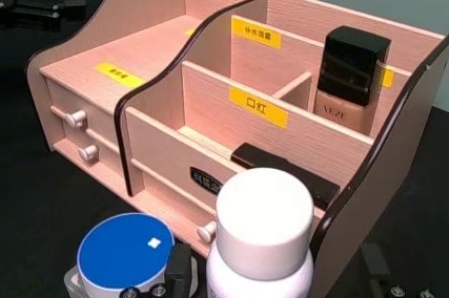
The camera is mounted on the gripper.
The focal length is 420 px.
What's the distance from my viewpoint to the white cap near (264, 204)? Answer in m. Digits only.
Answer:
0.150
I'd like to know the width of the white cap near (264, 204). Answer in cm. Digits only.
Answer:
3.2
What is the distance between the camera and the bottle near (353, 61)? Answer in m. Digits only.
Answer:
0.263
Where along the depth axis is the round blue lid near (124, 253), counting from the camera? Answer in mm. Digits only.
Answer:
233
